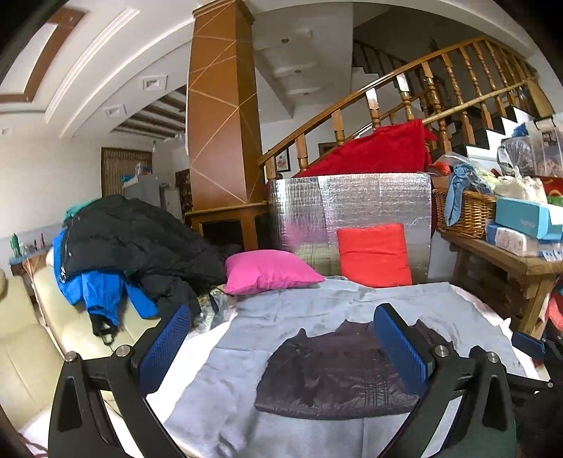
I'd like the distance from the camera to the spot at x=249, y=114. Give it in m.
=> About 1.239 metres from the camera.
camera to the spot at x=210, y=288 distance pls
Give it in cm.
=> The spot at x=210, y=288 sits about 94.1 centimetres away.
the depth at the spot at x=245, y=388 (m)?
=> The depth is 0.479 metres.
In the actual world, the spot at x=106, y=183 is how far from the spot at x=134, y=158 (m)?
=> Straight line: 1.006 metres.
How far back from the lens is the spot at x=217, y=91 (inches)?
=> It's roughly 42.5 inches from the lens.
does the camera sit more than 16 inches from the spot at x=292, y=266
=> Yes.
